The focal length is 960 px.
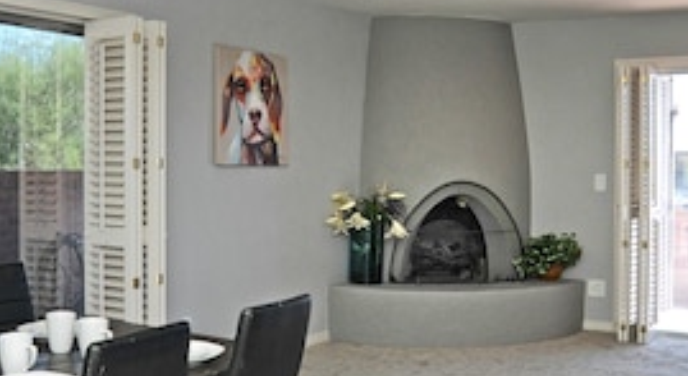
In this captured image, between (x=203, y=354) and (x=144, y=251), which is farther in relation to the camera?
(x=144, y=251)

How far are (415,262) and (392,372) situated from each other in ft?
4.87

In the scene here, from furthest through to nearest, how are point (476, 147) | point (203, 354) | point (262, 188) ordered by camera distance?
point (476, 147) > point (262, 188) > point (203, 354)

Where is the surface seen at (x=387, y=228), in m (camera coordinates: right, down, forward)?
(0.31, 0.30, 6.88)

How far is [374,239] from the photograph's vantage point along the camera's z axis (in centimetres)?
682

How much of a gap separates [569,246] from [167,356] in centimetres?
556

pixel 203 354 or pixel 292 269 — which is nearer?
pixel 203 354

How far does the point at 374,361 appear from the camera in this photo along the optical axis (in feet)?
20.0

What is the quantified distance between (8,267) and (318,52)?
362 cm

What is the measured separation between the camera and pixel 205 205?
5504 mm

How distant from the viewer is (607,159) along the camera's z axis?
23.8 ft

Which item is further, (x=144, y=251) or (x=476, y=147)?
(x=476, y=147)

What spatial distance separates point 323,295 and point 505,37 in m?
2.44

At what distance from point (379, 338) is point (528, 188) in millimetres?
1812

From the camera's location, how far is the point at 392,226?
22.6ft

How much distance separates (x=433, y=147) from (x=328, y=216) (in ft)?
3.21

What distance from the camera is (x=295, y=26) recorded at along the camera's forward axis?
20.7ft

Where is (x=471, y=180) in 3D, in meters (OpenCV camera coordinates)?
(0.94, -0.05, 7.17)

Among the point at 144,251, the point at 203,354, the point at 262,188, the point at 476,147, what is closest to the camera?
the point at 203,354

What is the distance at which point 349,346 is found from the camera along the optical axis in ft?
21.6

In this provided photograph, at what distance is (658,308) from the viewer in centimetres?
722

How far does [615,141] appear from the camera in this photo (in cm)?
715

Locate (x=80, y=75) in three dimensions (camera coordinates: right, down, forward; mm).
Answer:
(-1341, -568, 4851)
